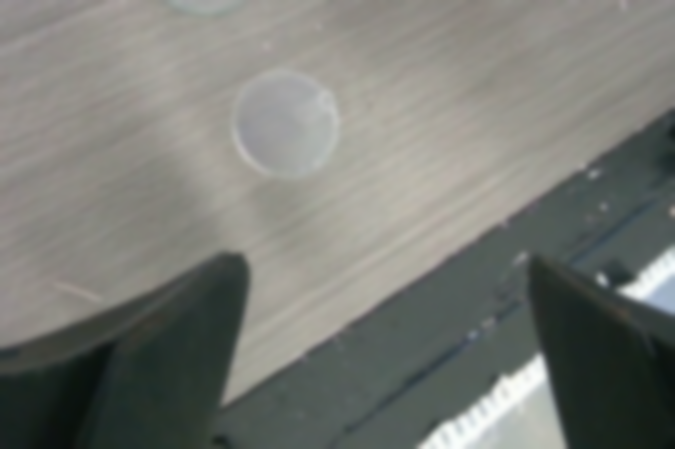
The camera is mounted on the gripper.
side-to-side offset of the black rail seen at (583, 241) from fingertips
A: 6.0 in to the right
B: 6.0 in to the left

A

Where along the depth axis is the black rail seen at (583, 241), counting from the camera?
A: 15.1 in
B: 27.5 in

A

